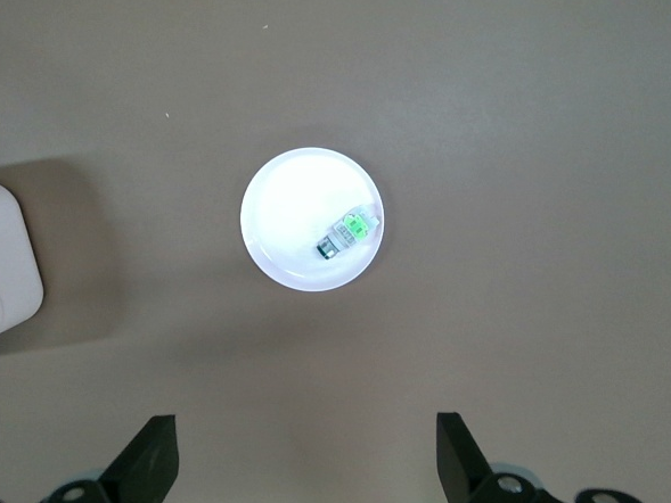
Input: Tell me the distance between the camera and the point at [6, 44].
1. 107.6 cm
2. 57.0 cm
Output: 2
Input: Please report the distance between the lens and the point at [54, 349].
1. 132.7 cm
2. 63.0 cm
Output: 2
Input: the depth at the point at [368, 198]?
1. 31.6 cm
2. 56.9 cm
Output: 2
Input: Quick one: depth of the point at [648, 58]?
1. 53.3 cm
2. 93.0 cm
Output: 1
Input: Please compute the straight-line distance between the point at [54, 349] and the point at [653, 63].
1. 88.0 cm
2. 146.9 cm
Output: 1
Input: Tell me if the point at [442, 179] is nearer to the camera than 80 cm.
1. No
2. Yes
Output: 2
